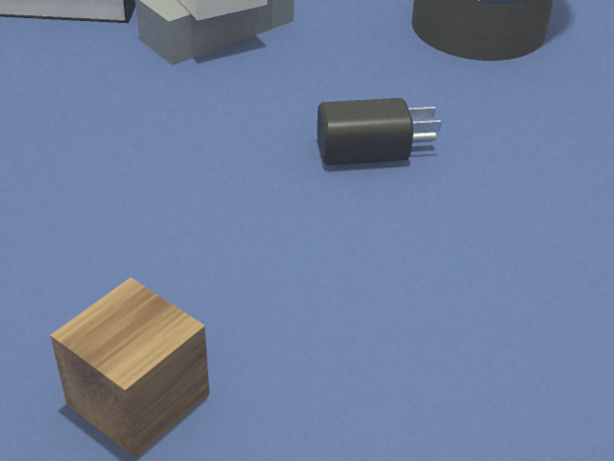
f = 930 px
Estimate the distance between the camera and the surface at (586, 0). A rough figure will do. Say it as you would aloud.
six hundred forty-two millimetres
Please report the distance between the lens and the surface at (101, 280). A rough figure will do. Say it as you would aloud.
four hundred twenty-two millimetres
Report the depth value at the cube at (132, 365). A rough figure will do. Say it as you would aloud.
three hundred thirty-three millimetres
Camera-to-charger at (371, 130) range? A rough figure will do. Say it as you would aloud.
four hundred seventy-six millimetres
Can you see whether the surface at (271, 6) or the surface at (33, 411) is farther from the camera?
the surface at (271, 6)
what depth is the surface at (606, 60) at
A rough figure will do. Say it as you would aloud.
five hundred eighty-one millimetres
